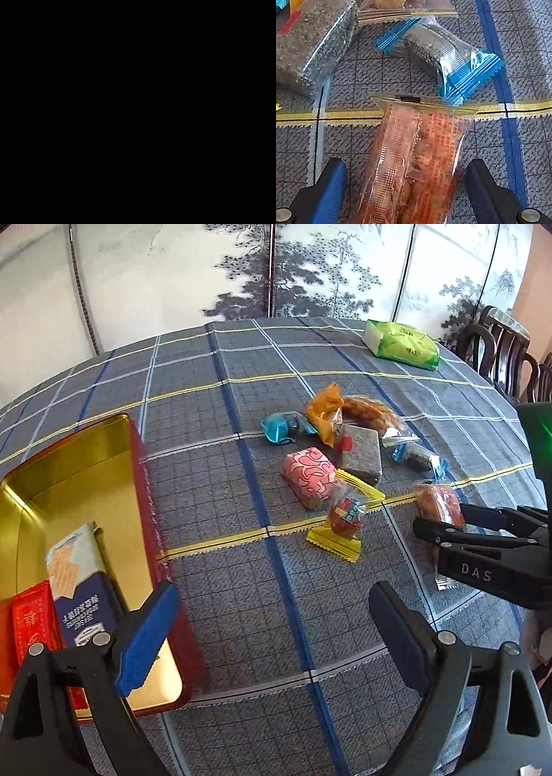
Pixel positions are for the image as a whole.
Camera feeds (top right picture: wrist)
Question: Next: the grey seeded bar at <314, 44> or the long orange snack pack at <408, 187>, which is closer to the camera? Reply in plain English.
Answer: The long orange snack pack is closer.

Question: Does the surface at <279, 85> lie farther from the camera than the surface at <459, 175>?
Answer: Yes.

Question: How far back from the lens is the surface at <486, 44>? In centimetres, please. Reply in plain English.
Answer: Looks like 15.6 cm.

Question: From the surface at <486, 44>, how far is the long orange snack pack at <408, 187>? In centimetres, please. Reply in plain English.
Answer: My estimate is 9.9 cm.

Question: At what distance from the camera does the surface at <504, 117> appear? In centimetres, please. Reply in plain English.
Answer: Roughly 13.8 cm from the viewpoint.

Question: Along the viewing direction, how far away is the surface at <321, 14>? In centimetres, please. Reply in plain English.
Answer: Its depth is about 14.0 cm.

Question: Range to the surface at <550, 58>? In centimetres, please. Reply in plain English.
Answer: 15.1 cm, roughly.

